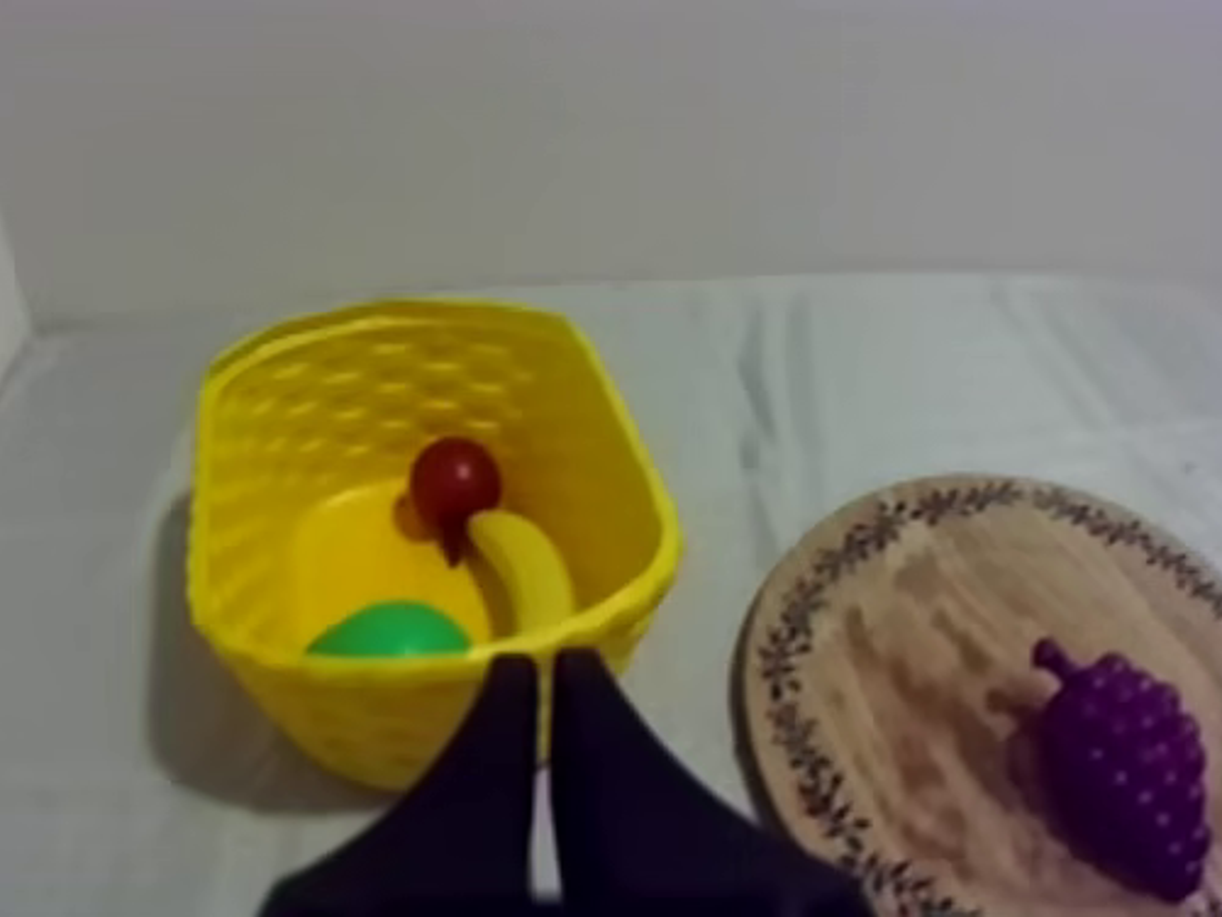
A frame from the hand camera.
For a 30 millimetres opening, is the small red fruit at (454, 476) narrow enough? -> no
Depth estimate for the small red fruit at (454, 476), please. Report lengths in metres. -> 0.508 metres
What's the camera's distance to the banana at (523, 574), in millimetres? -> 465 millimetres
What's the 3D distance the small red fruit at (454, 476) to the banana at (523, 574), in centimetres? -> 7.4 centimetres
